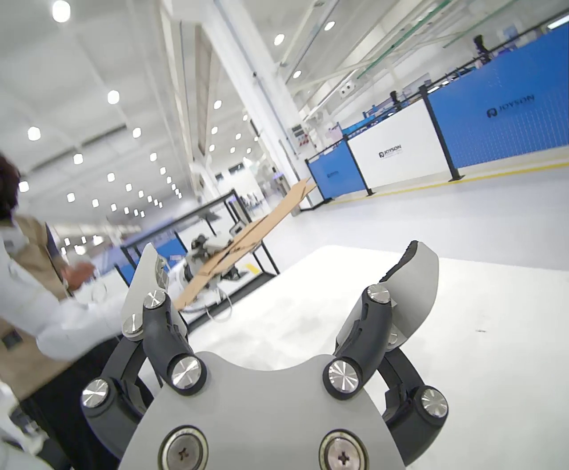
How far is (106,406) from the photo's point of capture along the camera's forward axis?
60 mm

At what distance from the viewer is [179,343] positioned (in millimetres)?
70

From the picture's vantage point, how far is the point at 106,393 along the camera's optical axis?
2.48 inches

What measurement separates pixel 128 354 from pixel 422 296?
118mm

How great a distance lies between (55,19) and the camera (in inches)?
85.25

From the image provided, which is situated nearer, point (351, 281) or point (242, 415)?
point (242, 415)

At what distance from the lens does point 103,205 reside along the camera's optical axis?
531.1 centimetres

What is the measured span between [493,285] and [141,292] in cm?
45.1

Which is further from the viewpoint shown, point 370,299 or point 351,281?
point 351,281

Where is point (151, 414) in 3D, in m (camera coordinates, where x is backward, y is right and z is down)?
(-0.051, -0.029, 0.046)

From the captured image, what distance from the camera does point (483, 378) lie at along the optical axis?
203 millimetres

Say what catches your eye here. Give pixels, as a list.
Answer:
- carton (248, 232)

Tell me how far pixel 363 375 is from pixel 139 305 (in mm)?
90

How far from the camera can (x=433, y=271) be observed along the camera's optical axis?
0.285ft

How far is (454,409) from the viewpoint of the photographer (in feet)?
0.642

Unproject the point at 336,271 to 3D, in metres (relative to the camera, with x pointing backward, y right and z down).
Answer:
(-0.587, 0.183, 0.118)

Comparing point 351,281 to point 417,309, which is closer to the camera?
point 417,309

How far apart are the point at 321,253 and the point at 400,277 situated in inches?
26.85
